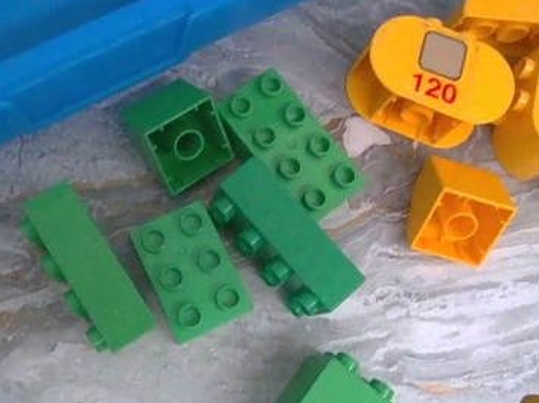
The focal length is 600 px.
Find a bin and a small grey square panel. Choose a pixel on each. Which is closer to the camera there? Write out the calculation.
Bin: pixel (87, 55), depth ≈ 20.9 cm
Small grey square panel: pixel (443, 53), depth ≈ 24.8 cm
Compare the depths: 20.9 < 24.8
Answer: bin
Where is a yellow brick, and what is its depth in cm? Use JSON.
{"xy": [434, 85], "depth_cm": 24.4}
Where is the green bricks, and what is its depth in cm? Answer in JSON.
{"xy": [239, 216], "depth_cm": 23.1}
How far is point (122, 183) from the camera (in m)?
0.256
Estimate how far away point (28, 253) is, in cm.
24.5
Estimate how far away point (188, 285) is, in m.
0.230
